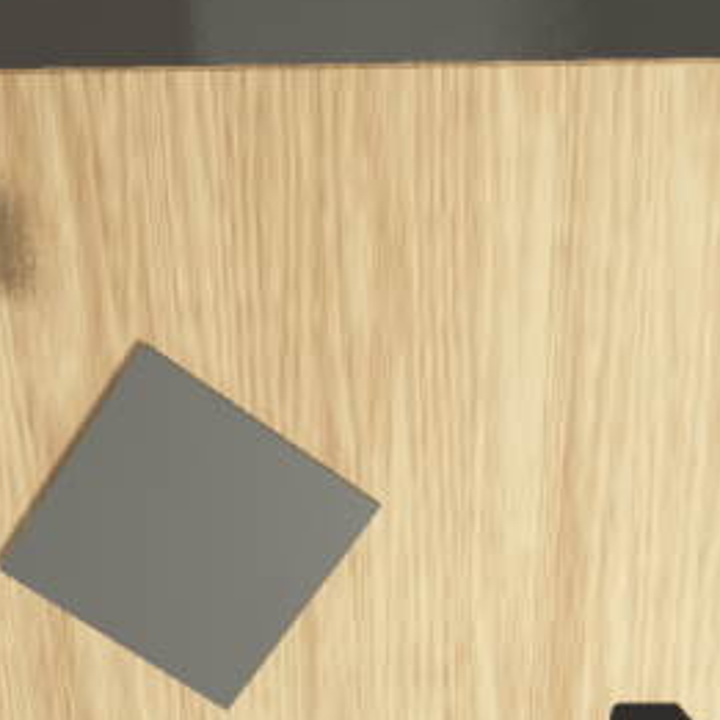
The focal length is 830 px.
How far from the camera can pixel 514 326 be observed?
267 mm

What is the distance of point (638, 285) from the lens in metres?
0.267

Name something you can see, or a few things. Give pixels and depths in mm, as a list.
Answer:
- tile [188,531]: 268 mm

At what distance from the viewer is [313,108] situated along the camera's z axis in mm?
258

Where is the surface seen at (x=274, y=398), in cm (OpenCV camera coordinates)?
(-2.8, 1.4, 26.8)

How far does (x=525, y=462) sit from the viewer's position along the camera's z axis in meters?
0.273

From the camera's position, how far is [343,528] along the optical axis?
0.269 meters

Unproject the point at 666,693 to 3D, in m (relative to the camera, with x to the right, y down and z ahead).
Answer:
(0.108, 0.119, 0.284)

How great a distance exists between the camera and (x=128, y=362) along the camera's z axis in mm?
266

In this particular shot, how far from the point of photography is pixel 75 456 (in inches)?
10.42

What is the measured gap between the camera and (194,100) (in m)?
0.257
